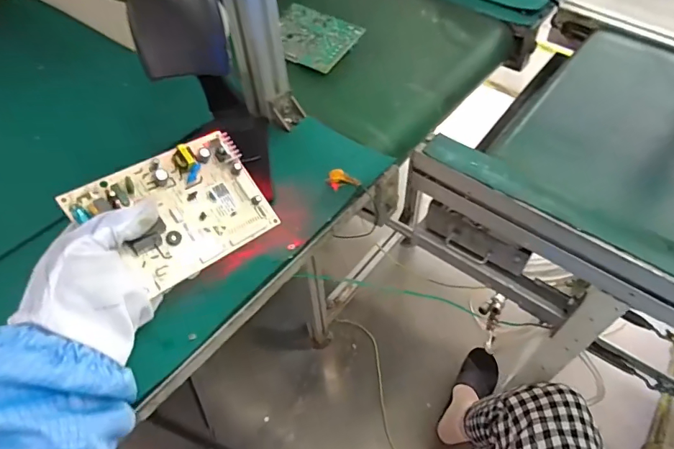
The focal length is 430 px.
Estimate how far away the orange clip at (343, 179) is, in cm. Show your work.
Edges: (327, 181), (359, 181)
Real size ≈ 3.7 cm
Apparent size = 359 - 327 = 32 px
Distance = focal length · real size / apparent size = 430 · 3.7 / 32 = 49.7 cm
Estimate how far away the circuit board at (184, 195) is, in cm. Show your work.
Edges: (72, 222), (220, 132)
Real size ≈ 14.6 cm
Apparent size = √((220 - 72)² + (222 - 132)²) = 173 px
Distance = focal length · real size / apparent size = 430 · 14.6 / 173 = 36.3 cm
